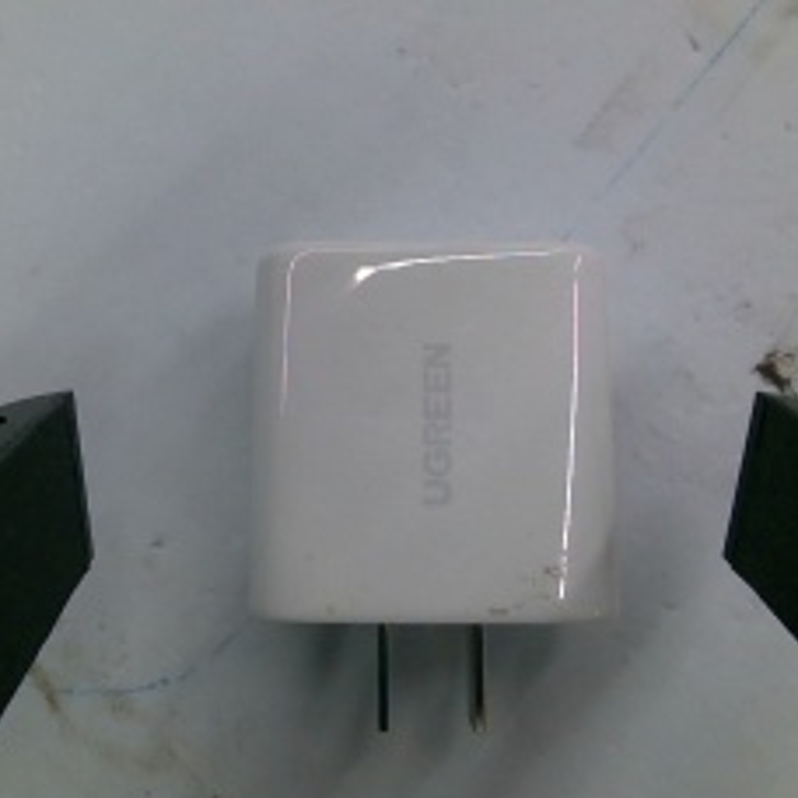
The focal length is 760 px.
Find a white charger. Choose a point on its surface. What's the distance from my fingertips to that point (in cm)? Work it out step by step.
Where the fingertips would meet: pixel (404, 470), depth ~ 11.4 cm
White charger: pixel (432, 428), depth ~ 9.5 cm
Forward = object depth - fingertip depth = 9.5 - 11.4 = -1.9 cm
Right of the fingertips ~ 0.2 cm
Down from the fingertips ~ -0.6 cm
Distance = sqrt(forward**2 + right**2 + down**2) = sqrt((-1.9)**2 + 0.2**2 + (-0.6)**2) = 2.0 cm
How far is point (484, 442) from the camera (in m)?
0.095
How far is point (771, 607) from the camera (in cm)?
9.1
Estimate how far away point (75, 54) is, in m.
0.134
